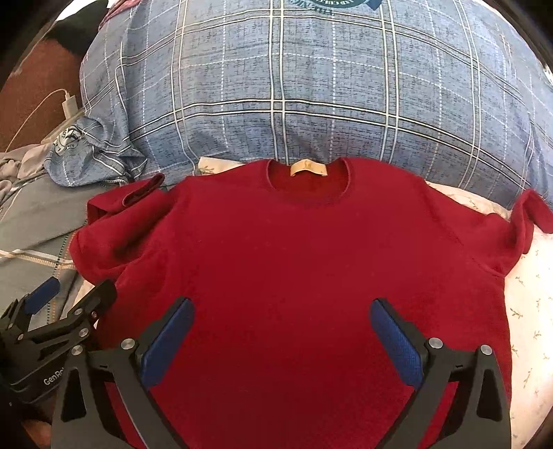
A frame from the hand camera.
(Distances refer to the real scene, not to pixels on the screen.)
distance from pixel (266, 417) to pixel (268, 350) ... 1.9 in.
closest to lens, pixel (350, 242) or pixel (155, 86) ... Pixel (350, 242).
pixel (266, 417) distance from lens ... 3.8 in.
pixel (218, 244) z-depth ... 7.2 in.
